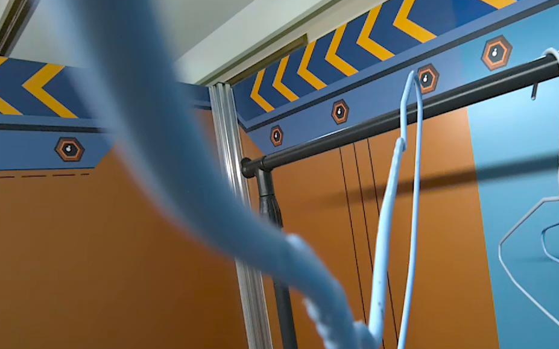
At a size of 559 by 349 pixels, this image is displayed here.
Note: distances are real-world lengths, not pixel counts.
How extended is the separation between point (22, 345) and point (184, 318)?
0.278 m

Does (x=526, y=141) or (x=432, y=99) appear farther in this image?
(x=526, y=141)

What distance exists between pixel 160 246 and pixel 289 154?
0.476 m

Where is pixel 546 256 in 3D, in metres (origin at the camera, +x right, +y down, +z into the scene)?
(0.390, 0.110, 0.520)

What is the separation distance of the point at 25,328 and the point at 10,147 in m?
0.286

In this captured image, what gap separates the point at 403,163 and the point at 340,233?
0.203 metres

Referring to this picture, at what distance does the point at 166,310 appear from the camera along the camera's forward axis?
0.910 meters

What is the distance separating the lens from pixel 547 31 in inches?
20.51

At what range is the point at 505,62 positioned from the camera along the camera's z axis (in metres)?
0.566

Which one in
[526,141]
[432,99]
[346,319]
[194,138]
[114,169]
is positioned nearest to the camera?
[194,138]

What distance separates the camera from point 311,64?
0.871m

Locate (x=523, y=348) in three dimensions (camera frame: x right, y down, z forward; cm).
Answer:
(37.7, 25.1, 54.3)

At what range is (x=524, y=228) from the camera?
543 mm

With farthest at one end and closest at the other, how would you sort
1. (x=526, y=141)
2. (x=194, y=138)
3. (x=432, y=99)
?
(x=526, y=141) > (x=432, y=99) > (x=194, y=138)

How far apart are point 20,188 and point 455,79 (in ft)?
2.478

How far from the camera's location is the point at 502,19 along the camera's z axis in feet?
1.867

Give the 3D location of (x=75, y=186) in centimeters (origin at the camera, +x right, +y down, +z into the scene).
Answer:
(-36.5, 2.9, 85.8)

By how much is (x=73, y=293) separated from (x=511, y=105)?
0.815 m

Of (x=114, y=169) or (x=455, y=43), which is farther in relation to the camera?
(x=114, y=169)

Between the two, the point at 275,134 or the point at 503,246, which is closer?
the point at 503,246

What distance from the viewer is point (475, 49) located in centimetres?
60.1

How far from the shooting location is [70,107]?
0.881 m

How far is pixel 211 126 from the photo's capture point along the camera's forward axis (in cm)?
106.3
